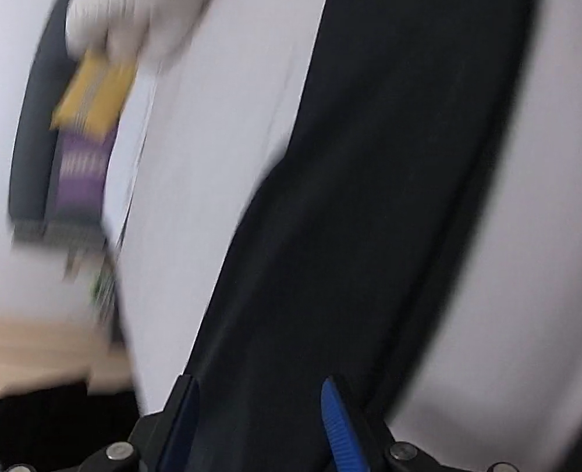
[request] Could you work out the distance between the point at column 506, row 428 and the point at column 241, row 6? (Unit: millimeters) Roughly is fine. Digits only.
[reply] 674
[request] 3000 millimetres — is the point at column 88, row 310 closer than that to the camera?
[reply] yes
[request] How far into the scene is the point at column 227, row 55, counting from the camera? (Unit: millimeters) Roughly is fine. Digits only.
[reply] 553
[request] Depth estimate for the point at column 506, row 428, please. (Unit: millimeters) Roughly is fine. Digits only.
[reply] 121
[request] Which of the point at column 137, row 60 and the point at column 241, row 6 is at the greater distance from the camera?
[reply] point at column 137, row 60
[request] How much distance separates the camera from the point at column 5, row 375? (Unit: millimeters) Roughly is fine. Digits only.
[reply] 1320
